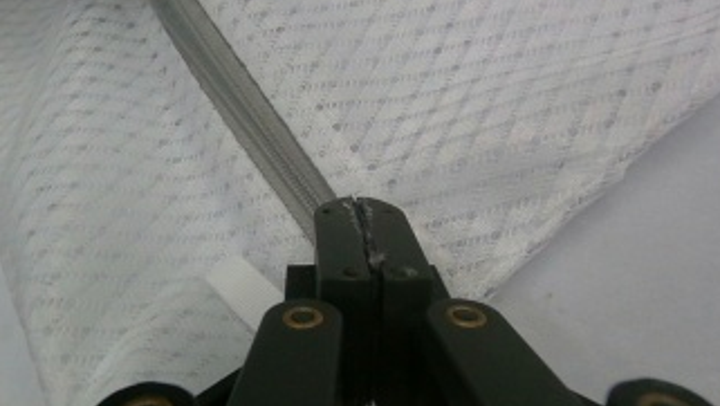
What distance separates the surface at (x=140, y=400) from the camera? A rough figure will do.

~5 cm

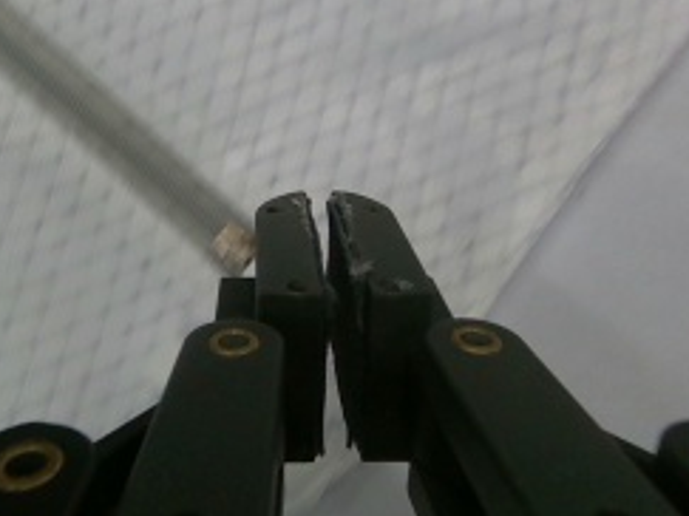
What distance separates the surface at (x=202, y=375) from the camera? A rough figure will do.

~6 cm

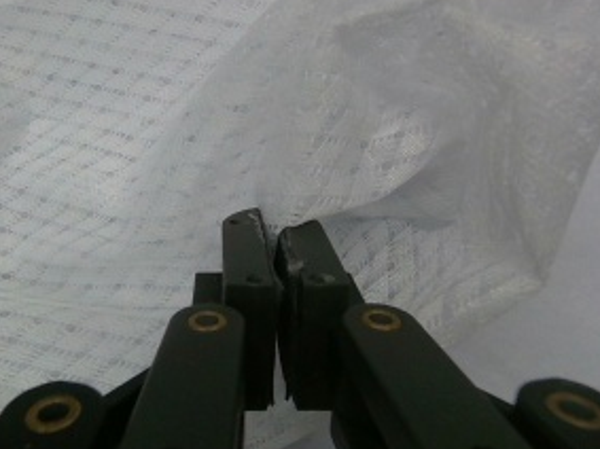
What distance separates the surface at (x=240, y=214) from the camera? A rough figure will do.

~11 cm

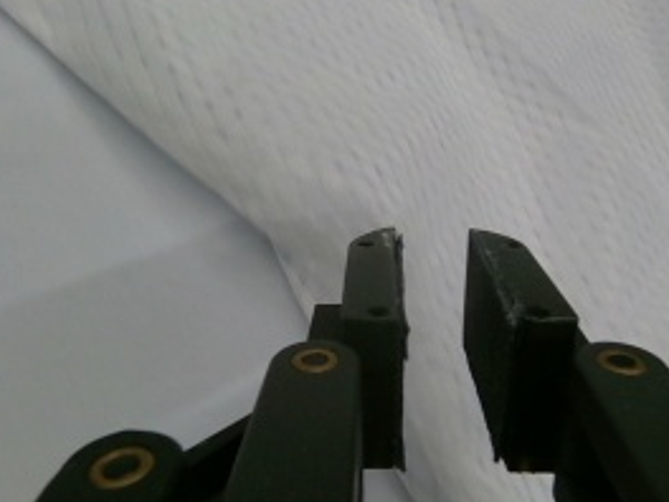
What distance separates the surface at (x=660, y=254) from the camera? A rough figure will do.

~19 cm

